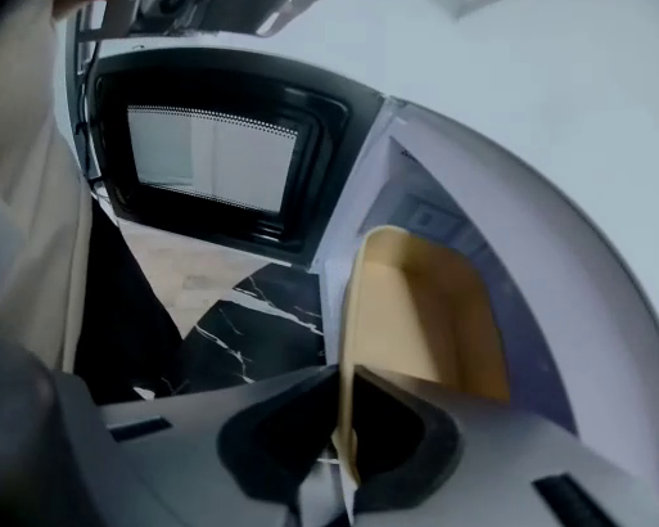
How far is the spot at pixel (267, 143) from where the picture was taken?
approximately 18.1 cm
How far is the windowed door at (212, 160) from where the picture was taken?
approximately 19.6 cm
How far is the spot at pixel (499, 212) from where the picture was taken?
approximately 5.8 cm
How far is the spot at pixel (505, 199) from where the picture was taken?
approximately 5.5 cm
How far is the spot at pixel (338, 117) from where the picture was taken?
approximately 14.8 cm
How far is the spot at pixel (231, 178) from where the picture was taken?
approximately 21.3 cm
